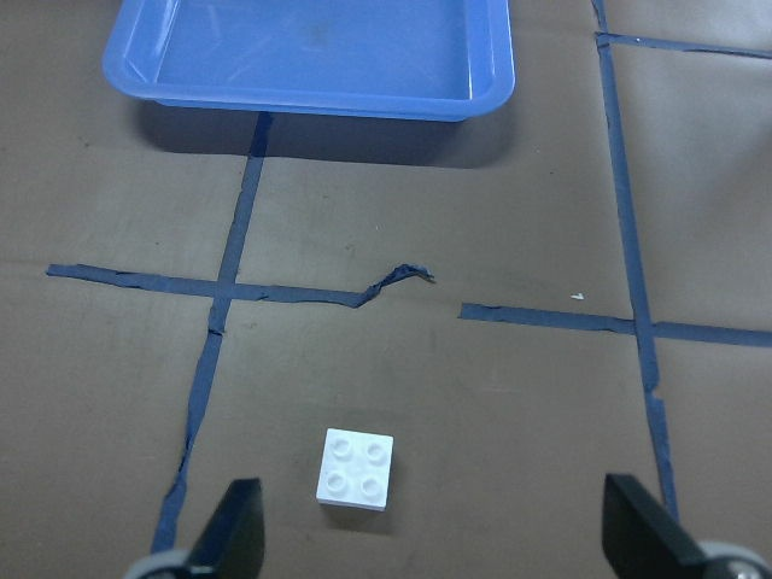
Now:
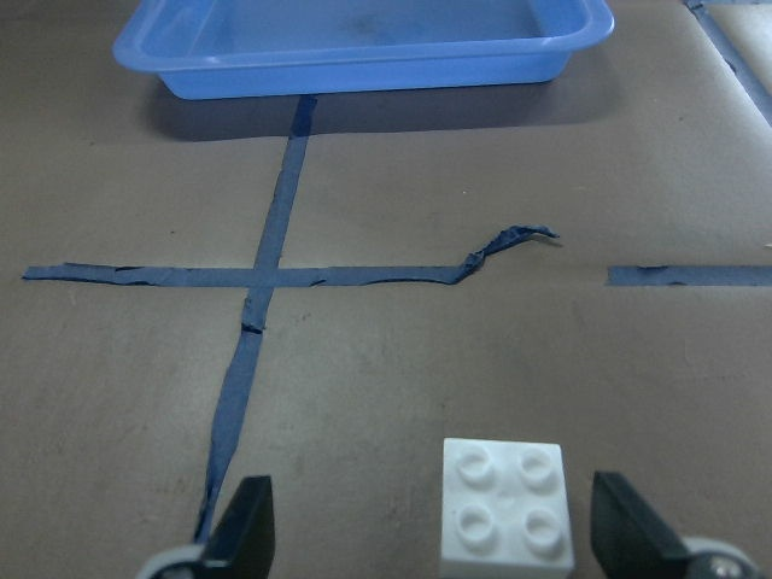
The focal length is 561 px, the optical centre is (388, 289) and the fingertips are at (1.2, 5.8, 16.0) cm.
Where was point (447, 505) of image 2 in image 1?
[323, 468]
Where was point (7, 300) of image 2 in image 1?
[38, 292]
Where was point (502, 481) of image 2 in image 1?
[355, 457]
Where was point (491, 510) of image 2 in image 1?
[346, 474]
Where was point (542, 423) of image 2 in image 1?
[394, 415]
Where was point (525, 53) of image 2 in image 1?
[436, 116]
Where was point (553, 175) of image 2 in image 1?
[443, 219]
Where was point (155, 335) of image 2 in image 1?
[148, 331]
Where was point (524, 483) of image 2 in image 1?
[367, 459]
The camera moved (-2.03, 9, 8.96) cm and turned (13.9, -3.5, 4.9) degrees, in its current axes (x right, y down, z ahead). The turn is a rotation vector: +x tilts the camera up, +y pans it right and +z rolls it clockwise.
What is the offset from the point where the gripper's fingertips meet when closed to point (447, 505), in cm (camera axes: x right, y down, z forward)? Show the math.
Match in image 1: (323, 468)
Lens distortion: small
Without the rotation = (323, 468) rotated by (-13.9, 3.5, -4.9) degrees = (376, 637)
Parallax in y = 637 - 505 = 132 px
Pixels from centre = 637 - 289 = 348 px
Depth = (focal length × move down - pixels from centre × move ahead) / parallax = (561 × 9 - 348 × 8.96) / 132 = (5049 - 3118.08) / 132 = 1930.92 / 132 = 14.6 cm
Right of the camera = (x - centre x) × depth / focal length = (447 - 388) × 14.6 / 561 = 1.5 cm
Down from the camera = (y - centre y) × depth / focal length = (505 - 289) × 14.6 / 561 = 5.6 cm
From the fingertips = (right, down, depth) - fingertips = (1.5, 5.6, 14.6) - (1.2, 5.8, 16.0) = (0.3, -0.2, -1.4) cm
Between the fingers? yes
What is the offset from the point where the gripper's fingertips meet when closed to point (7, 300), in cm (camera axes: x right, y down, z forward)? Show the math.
Match in image 1: (38, 292)
Lens distortion: small
Without the rotation = (38, 292) rotated by (-13.9, 3.5, -4.9) degrees = (79, 457)
Parallax in y = 457 - 300 = 157 px
Pixels from centre = 457 - 289 = 168 px
Depth = (focal length × move down - pixels from centre × move ahead) / parallax = (561 × 9 - 168 × 8.96) / 157 = (5049 - 1505.28) / 157 = 3543.72 / 157 = 22.6 cm
Right of the camera = (x - centre x) × depth / focal length = (7 - 388) × 22.6 / 561 = -15.3 cm
Down from the camera = (y - centre y) × depth / focal length = (300 - 289) × 22.6 / 561 = 0.4 cm
From the fingertips = (right, down, depth) - fingertips = (-15.3, 0.4, 22.6) - (1.2, 5.8, 16.0) = (-16.5, -5.4, 6.6) cm
Between the fingers? no
